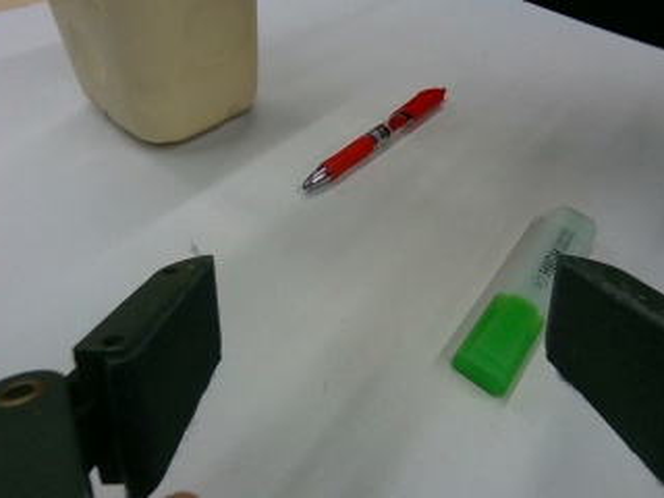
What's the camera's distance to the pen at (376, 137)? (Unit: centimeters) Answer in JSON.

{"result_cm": 26.8}

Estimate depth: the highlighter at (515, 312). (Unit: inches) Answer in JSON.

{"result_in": 7.3}

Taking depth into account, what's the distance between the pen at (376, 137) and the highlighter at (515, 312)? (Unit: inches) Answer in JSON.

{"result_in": 5.3}

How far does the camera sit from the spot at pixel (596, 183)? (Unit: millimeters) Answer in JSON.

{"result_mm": 278}

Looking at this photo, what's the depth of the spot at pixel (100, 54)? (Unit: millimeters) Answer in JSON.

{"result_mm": 221}

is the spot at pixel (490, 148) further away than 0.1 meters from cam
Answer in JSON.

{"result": true}

